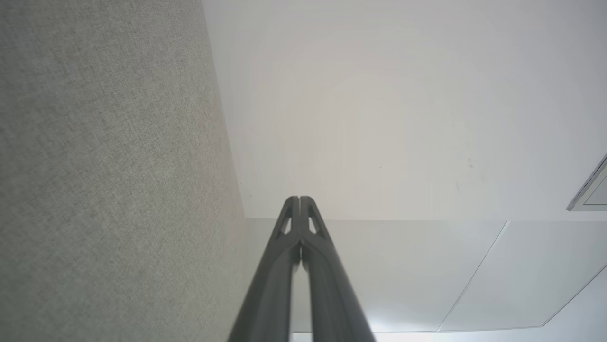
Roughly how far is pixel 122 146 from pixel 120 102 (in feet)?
0.10

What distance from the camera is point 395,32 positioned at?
39.2 centimetres

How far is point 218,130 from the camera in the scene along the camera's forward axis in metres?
0.35

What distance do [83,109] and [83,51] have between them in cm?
3.5

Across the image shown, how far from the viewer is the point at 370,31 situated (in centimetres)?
39.6

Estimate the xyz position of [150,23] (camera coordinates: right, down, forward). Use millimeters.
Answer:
(-129, -120, 193)

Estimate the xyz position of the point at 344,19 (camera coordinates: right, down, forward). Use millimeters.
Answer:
(75, -245, 394)

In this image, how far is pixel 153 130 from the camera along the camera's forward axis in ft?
0.64

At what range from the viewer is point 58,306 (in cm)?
11.8

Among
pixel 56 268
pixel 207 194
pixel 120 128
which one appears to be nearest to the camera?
pixel 56 268

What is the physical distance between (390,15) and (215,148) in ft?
1.18

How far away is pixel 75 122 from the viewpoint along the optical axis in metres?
0.13

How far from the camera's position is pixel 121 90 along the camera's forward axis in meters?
0.16

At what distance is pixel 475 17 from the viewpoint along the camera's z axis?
0.38 metres

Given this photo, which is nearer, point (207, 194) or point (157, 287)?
point (157, 287)

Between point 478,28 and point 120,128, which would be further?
point 478,28

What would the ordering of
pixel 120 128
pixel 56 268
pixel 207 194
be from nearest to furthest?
pixel 56 268 < pixel 120 128 < pixel 207 194

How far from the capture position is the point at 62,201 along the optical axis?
0.12m

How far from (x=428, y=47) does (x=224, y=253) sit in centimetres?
48.4

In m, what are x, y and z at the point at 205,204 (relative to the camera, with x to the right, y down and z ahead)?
(-0.120, 0.051, 0.289)

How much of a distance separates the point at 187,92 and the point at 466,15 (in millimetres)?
454

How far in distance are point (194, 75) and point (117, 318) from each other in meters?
0.24

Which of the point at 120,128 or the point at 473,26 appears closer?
the point at 120,128
